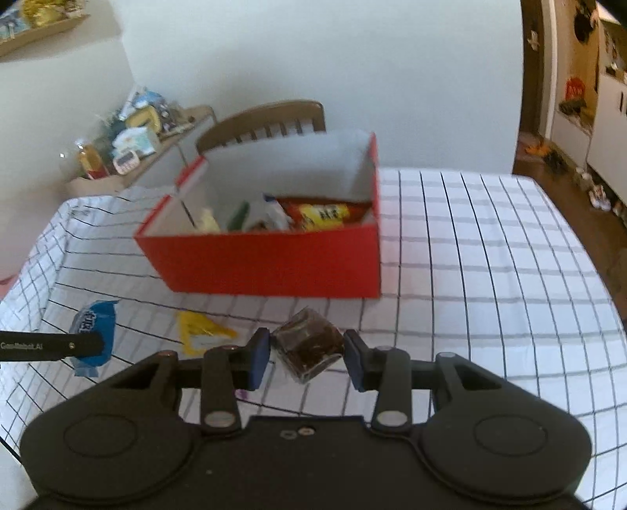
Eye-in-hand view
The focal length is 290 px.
What's the depth to the point at (101, 252)? Use centimeters. Reply in plain English.
50.4 cm or so.
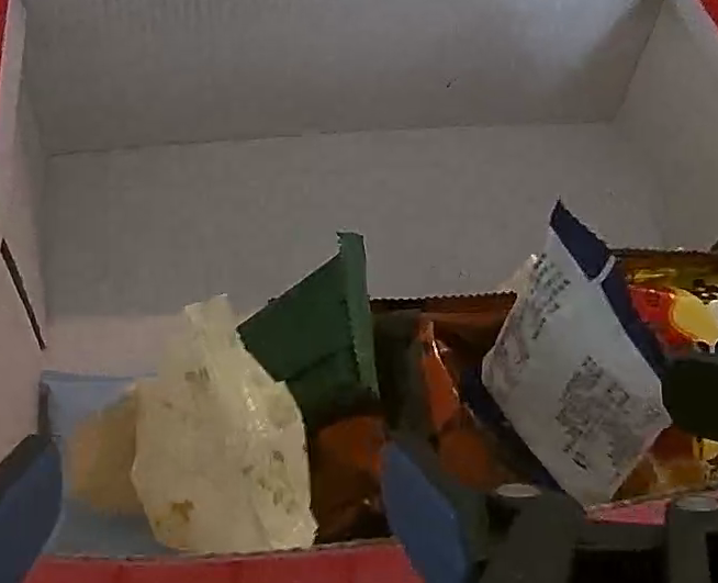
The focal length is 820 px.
What's the depth to the point at (36, 37)? Use centimeters. Reply in plain English.
28.4 cm or so.
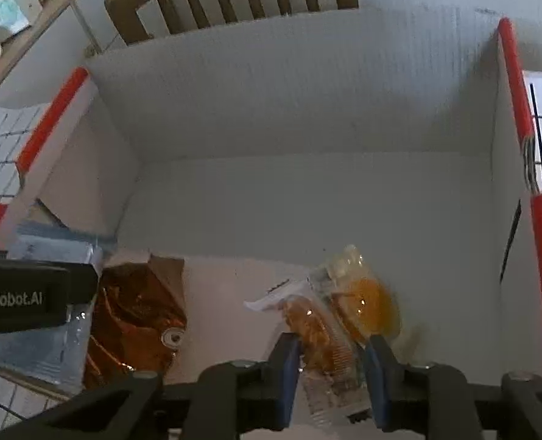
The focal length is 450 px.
What's the depth to the point at (71, 3)? Use centimeters. Reply in plain English.
71.7 cm or so.
